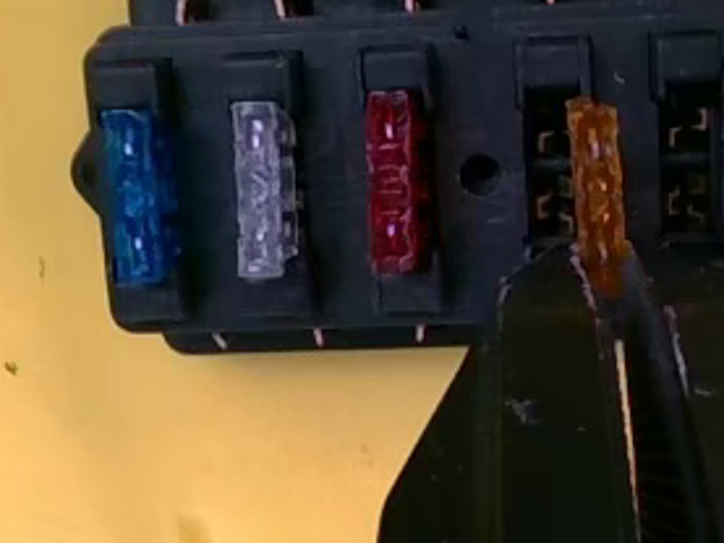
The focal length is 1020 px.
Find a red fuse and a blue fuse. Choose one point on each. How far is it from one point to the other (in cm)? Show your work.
Red fuse: at (398, 181), depth: about 11.1 cm
Blue fuse: at (137, 147), depth: about 11.3 cm
Difference across the image: about 3.0 cm
Depth difference = 11.3 - 11.1 = 0.2 cm
Total distance = sqrt(difference across the image^2 + depth difference^2) = sqrt(3.0^2 + 0.2^2) = 3.0 cm
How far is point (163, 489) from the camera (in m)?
0.149
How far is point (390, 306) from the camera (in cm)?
11.5
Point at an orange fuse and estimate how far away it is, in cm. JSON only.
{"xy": [597, 165], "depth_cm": 10.7}
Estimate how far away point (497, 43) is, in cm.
11.3
